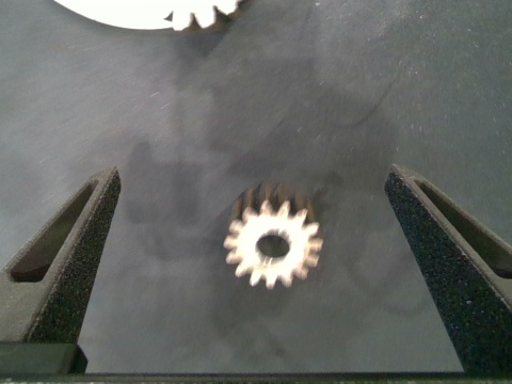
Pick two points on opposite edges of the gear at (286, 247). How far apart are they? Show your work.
Physical span ≈ 4.1 cm
Edges: (230, 223), (317, 261)
Span in the image = √((317 − 230)² + (261 − 223)²) = 95 px
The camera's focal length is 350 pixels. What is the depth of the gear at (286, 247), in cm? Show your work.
Distance = focal length × physical span ÷ span in the image = 350 × 4.1 ÷ 95 = 15.1 cm
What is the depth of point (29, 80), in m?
0.160
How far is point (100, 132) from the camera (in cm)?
16.6
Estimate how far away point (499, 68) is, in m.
0.137
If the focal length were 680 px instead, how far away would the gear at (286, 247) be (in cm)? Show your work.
Distance = focal length × physical span ÷ span in the image = 680 × 4.1 ÷ 95 = 29.3 cm
